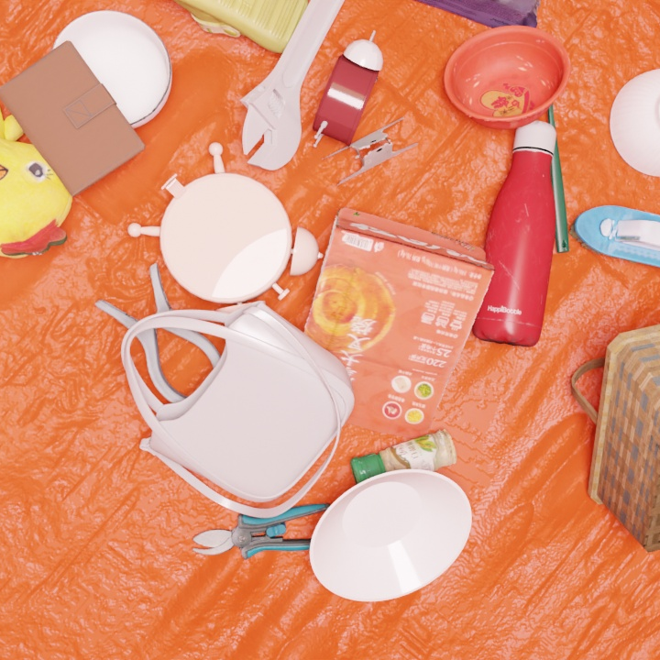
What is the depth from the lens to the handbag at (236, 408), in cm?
82.1
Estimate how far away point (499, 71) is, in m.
0.861
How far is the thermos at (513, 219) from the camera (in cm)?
89.3
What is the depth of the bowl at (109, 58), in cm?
83.7
